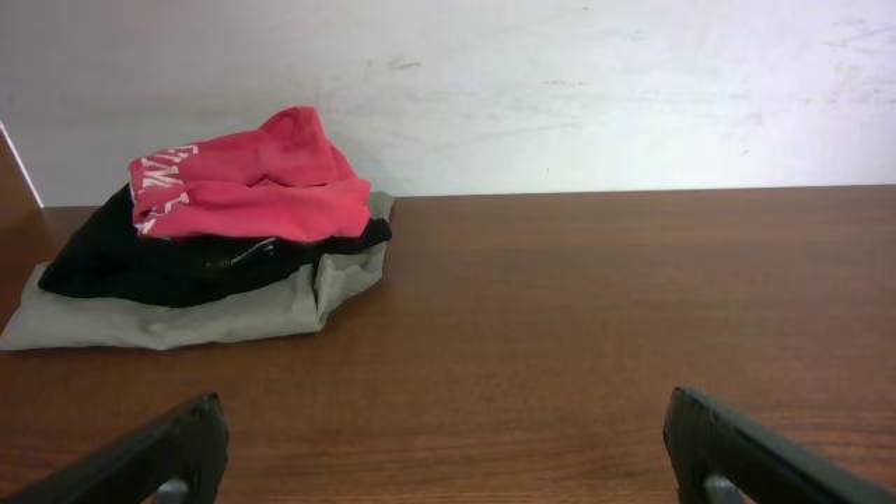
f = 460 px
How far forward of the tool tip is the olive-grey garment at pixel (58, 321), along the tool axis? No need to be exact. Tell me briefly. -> Still 0.23m.
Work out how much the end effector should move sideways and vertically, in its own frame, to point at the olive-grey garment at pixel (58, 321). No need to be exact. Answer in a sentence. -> You'd move 0.32m to the left and 0.14m down.
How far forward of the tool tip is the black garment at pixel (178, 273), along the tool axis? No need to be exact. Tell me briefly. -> Still 0.26m.
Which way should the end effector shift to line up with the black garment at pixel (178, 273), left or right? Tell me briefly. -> My answer: left.
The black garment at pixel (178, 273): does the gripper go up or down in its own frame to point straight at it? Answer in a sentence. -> It's down.
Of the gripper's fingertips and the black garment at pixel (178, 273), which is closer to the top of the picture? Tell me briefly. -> The black garment at pixel (178, 273) is closer to the top edge than the gripper's fingertips.
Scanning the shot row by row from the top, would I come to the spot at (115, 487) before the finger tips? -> No.
